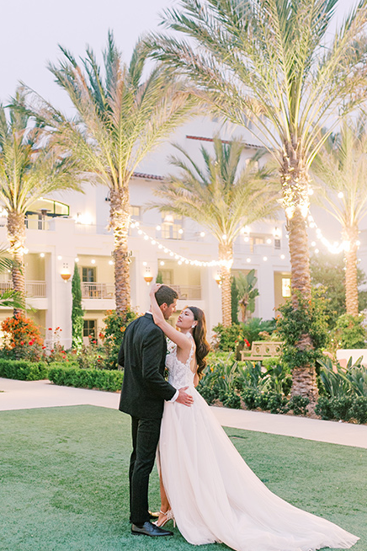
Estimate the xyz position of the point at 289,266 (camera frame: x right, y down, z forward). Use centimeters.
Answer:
(686, -57, 4272)

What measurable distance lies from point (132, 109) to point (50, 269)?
16675 mm

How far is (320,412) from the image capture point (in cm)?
1116

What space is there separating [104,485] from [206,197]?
74.0 feet

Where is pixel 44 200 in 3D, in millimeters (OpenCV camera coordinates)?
(-7927, -4286, 37438)

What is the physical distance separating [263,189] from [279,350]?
1517 centimetres

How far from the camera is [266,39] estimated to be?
12.8m

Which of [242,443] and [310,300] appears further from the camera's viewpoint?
[310,300]

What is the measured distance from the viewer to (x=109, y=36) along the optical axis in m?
18.3

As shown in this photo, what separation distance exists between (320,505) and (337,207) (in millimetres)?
20049

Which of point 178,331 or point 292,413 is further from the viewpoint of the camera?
point 292,413

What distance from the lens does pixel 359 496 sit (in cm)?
597

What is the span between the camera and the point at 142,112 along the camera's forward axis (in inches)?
699

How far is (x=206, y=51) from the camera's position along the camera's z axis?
13.7 metres

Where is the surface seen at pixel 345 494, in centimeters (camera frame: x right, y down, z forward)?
(149, 201, 606)

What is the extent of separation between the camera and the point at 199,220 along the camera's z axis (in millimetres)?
29906

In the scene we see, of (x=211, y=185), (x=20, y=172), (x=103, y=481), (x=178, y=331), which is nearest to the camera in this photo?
(x=178, y=331)

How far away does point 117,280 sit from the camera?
18.7m

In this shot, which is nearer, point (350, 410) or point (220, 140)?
point (350, 410)

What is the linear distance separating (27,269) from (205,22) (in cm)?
2372

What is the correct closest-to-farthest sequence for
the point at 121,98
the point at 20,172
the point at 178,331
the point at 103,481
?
the point at 178,331, the point at 103,481, the point at 121,98, the point at 20,172

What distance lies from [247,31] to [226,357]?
12056 millimetres

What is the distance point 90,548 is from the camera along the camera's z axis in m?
4.57
